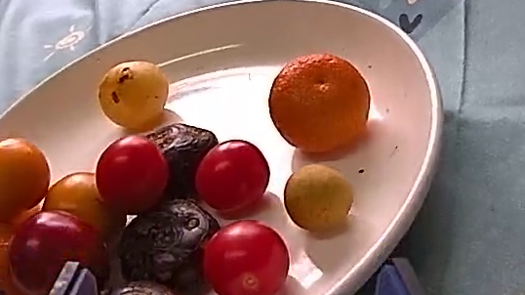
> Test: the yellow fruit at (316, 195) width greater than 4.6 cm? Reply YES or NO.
NO.
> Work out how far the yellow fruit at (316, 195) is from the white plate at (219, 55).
15.3 cm.
